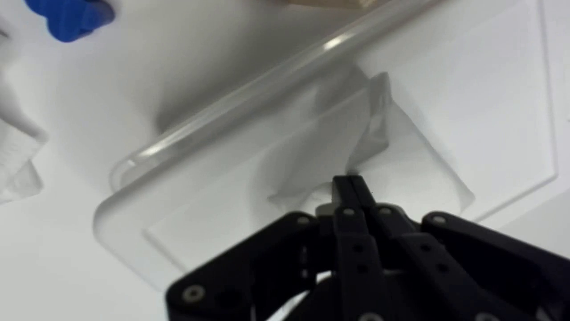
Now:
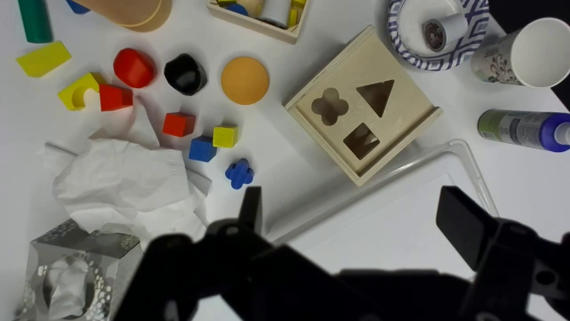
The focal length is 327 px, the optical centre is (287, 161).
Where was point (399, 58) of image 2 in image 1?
out of view
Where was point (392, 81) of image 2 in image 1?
out of view
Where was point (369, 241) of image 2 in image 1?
hidden
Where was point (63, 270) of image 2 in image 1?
out of view
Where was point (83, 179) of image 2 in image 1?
out of view
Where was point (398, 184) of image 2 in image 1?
[447, 22]
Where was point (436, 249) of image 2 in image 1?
[481, 158]
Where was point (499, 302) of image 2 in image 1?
on the gripper
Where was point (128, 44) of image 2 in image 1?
out of view
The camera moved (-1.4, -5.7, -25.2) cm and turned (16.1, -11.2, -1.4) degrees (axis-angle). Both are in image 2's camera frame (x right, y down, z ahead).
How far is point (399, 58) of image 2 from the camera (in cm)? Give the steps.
In image 1: out of view, so can't triangulate
Estimated depth ≈ 52.7 cm
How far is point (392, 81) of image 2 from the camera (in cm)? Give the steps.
In image 1: out of view, so can't triangulate
Estimated depth ≈ 40.6 cm
